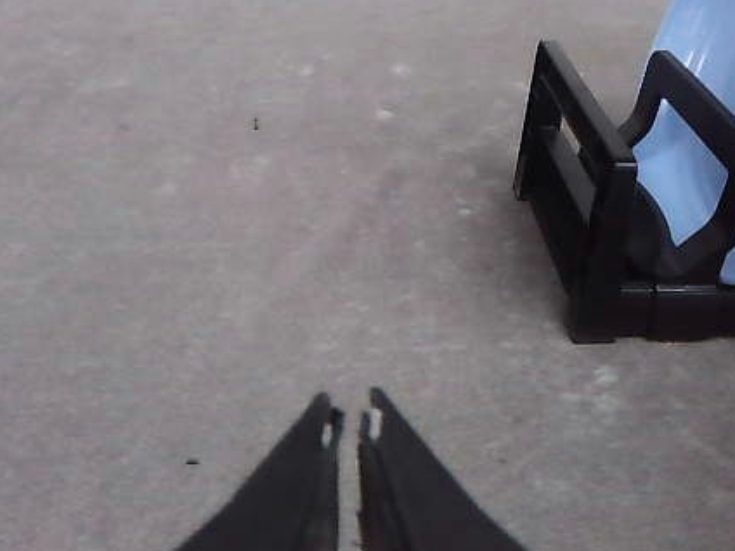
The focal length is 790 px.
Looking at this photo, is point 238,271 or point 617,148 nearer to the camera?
point 617,148

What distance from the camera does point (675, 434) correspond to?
10.86 inches

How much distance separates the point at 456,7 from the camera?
646mm

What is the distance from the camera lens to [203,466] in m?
0.26

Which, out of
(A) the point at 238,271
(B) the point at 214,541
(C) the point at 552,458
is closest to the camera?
(B) the point at 214,541

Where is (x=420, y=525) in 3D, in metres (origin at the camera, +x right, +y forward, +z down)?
(0.006, 0.087, 0.027)

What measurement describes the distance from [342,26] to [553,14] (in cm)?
17.5

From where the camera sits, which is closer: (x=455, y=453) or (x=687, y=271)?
(x=455, y=453)

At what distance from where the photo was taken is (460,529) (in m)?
0.09

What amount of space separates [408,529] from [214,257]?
27.6 centimetres

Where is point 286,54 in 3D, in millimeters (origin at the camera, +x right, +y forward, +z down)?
(-57, 551, -157)

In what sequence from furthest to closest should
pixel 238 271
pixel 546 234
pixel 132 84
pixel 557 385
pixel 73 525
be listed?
pixel 132 84 → pixel 546 234 → pixel 238 271 → pixel 557 385 → pixel 73 525

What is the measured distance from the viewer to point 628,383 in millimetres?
295

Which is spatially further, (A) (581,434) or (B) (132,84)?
(B) (132,84)

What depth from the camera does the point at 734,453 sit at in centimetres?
27.0

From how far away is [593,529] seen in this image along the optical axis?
244 mm

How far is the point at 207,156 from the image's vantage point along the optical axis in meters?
0.42

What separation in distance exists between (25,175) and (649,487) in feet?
1.07

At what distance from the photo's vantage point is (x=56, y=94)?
48.4 cm

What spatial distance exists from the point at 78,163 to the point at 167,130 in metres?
0.06

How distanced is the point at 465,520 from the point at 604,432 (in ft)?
0.66

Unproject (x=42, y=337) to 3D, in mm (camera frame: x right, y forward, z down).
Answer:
(-125, 304, 24)

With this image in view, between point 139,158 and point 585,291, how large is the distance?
0.25 metres
